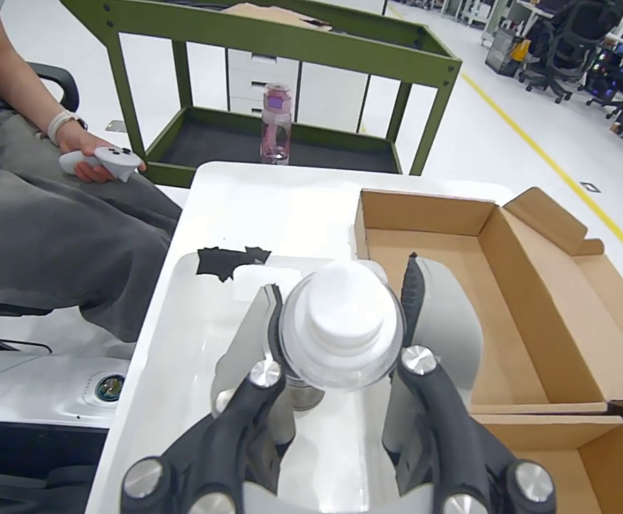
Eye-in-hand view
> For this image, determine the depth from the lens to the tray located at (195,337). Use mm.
The camera is 380 mm from the tray located at (195,337).
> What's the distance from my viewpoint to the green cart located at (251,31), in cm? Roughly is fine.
It's 64 cm away.
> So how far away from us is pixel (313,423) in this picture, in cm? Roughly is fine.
Pixel (313,423) sits about 32 cm away.
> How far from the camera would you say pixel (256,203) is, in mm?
564 mm, roughly.
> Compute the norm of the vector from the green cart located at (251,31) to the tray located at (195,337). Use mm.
Around 557 mm.
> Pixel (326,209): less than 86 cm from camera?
Yep.
